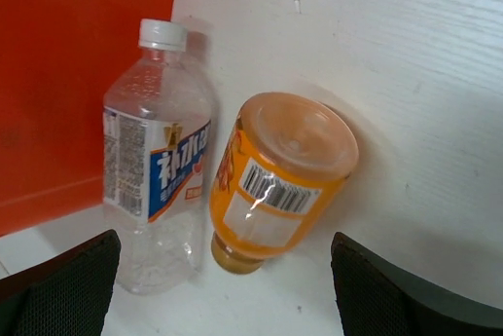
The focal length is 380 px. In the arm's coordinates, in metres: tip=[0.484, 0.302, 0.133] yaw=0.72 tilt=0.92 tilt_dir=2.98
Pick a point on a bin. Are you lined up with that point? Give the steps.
Bin: pixel (35, 86)
Where the gripper would land if lowered straight down: (292, 215)
Gap right in the image ≈ -0.157 m
Gap up in the image ≈ 0.065 m
Image right, in the arm's axes = (cos(yaw), sin(yaw)) = (cos(0.72), sin(0.72)) = (0.752, 0.659)
Image up, in the arm's axes = (-sin(yaw), cos(yaw)) = (-0.659, 0.752)
Move = gap right · image right + gap up · image up = -0.157 · (0.752, 0.659) + 0.065 · (-0.659, 0.752) = (-0.161, -0.055) m
Target = tip + move = (0.484, 0.302) + (-0.161, -0.055) = (0.323, 0.247) m
Length of the move = √((-0.161)² + (-0.055)²) = 0.170 m
Lined up (within 0.02 m)? 0.170 ≥ 0.02, so no
